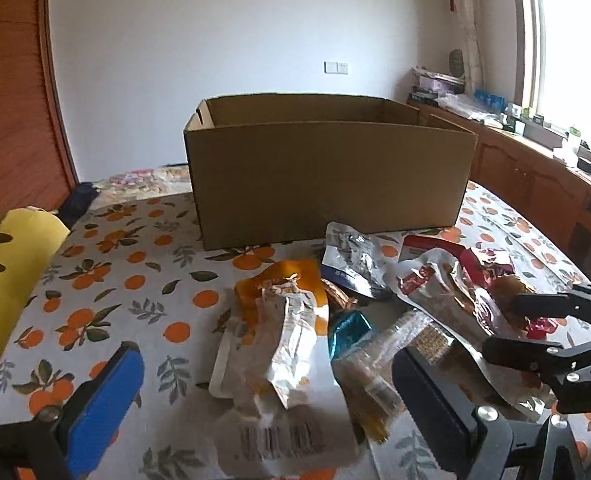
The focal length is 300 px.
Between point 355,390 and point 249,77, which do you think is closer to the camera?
point 355,390

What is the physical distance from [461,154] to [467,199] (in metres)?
0.17

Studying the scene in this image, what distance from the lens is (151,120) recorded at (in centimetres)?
173.5

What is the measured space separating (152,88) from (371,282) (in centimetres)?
198.4

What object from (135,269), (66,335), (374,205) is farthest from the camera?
(374,205)

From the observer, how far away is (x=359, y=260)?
0.25 meters

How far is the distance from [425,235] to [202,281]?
0.25 meters

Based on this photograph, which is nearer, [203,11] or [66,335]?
[66,335]

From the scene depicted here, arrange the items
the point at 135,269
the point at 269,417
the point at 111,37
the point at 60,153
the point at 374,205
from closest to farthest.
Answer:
the point at 269,417 < the point at 135,269 < the point at 374,205 < the point at 60,153 < the point at 111,37

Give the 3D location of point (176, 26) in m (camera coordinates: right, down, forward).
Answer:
(-0.709, -1.385, 1.434)

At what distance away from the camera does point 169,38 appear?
4.813ft

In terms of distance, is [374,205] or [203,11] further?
[203,11]

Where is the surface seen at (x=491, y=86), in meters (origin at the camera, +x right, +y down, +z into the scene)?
(1.389, -1.096, 1.558)

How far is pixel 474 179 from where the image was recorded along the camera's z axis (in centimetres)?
155.0

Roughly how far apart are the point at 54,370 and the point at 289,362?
0.18m

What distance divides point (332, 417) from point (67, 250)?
1.143ft

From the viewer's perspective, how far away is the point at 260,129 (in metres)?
0.23

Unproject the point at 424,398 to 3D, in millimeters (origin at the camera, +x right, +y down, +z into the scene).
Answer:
(44, 51, 82)

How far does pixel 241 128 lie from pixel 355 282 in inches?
6.13

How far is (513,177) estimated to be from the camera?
1.24 m

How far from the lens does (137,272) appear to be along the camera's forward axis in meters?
0.26

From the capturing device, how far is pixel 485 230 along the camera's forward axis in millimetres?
347

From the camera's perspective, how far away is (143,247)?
0.30 meters
